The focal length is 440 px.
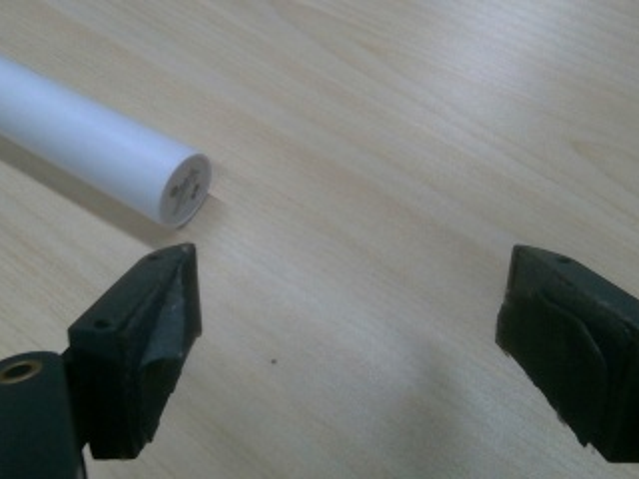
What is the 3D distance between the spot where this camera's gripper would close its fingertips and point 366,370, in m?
0.035

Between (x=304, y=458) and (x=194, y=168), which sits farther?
(x=194, y=168)

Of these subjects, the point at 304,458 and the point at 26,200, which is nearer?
the point at 304,458

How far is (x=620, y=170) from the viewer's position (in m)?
0.161

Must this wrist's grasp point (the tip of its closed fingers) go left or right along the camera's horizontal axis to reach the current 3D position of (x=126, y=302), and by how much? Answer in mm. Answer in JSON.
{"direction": "left", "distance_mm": 38}

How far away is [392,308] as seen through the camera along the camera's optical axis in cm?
13.4

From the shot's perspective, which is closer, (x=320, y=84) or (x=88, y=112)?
(x=88, y=112)

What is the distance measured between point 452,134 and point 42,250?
149 millimetres

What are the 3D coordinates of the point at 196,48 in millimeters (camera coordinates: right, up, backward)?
(-52, 80, -180)

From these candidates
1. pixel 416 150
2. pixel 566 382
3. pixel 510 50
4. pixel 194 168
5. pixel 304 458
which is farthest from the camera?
pixel 510 50

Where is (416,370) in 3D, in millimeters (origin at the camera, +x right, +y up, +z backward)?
(28, -38, -126)

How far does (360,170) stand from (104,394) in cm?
11.3

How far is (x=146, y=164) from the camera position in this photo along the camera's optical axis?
129mm

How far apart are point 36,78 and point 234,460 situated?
0.140m

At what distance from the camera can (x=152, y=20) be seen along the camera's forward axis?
0.188m

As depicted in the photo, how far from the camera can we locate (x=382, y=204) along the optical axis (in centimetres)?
15.1

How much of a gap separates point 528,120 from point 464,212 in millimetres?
52

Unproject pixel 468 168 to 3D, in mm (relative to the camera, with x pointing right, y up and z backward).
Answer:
(54, 26, -159)

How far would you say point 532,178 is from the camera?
158 mm

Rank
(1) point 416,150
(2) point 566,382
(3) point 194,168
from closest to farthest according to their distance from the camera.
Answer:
(2) point 566,382 < (3) point 194,168 < (1) point 416,150

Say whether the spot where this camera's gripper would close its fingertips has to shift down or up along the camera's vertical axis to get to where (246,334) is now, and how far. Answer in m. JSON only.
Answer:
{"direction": "down", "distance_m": 0.022}

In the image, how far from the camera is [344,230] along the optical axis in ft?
0.476

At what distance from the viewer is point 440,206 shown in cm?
15.1

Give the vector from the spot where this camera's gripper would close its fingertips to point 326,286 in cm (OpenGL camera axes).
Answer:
(-0.4, -0.8, -2.3)

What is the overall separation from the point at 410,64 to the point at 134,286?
0.150 meters

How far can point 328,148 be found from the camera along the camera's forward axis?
0.160 meters
